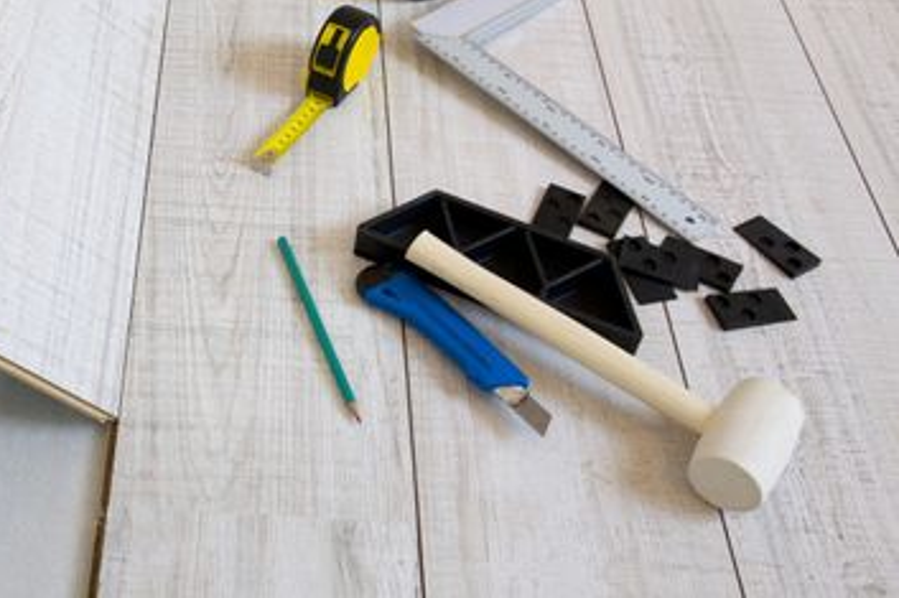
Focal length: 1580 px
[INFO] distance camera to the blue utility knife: 1100 millimeters
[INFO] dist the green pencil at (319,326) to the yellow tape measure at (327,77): 210 millimeters
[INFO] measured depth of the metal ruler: 1231 millimeters
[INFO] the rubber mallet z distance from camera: 1031 millimeters
